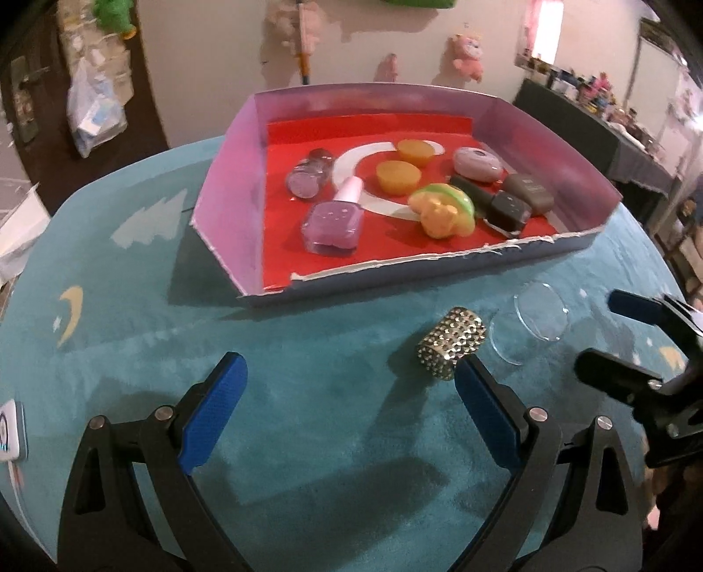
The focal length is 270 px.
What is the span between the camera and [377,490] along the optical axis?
0.096 meters

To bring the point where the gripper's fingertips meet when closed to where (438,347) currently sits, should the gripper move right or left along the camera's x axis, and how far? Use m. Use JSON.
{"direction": "right", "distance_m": 0.042}

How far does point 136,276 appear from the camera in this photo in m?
0.166

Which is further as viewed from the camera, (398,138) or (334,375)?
(398,138)

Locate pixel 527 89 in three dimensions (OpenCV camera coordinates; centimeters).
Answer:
(94.1, -100.9, 92.5)

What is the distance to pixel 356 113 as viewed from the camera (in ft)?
0.869

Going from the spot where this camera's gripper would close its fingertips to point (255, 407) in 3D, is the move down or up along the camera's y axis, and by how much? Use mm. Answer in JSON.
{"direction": "down", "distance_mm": 29}

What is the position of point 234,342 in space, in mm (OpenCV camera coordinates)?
(-64, 35, 140)

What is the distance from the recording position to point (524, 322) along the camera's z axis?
147 millimetres

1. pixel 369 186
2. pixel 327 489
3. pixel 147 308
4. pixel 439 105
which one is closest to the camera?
pixel 327 489

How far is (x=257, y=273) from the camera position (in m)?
0.163

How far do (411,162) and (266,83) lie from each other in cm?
106.0

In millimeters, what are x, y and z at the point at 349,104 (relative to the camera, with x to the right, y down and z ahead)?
(0, -195, 256)

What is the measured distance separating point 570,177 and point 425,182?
0.165 m

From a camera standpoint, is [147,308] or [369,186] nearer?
[147,308]

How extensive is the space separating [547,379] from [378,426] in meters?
0.106

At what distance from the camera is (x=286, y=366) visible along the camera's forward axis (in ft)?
0.437

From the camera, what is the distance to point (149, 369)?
0.410ft

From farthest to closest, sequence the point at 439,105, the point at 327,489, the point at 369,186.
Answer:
the point at 439,105 > the point at 369,186 > the point at 327,489

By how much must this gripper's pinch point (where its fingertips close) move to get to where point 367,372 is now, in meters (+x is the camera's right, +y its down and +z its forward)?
(0.010, 0.011, 0.002)

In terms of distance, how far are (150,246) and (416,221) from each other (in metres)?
0.221

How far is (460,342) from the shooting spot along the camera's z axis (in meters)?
0.121

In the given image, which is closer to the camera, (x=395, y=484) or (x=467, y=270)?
(x=395, y=484)

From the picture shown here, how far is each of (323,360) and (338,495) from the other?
0.230 feet

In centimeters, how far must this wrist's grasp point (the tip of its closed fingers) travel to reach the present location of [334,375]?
1.5

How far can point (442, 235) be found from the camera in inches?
6.86

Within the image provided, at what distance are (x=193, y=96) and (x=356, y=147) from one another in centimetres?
112.4
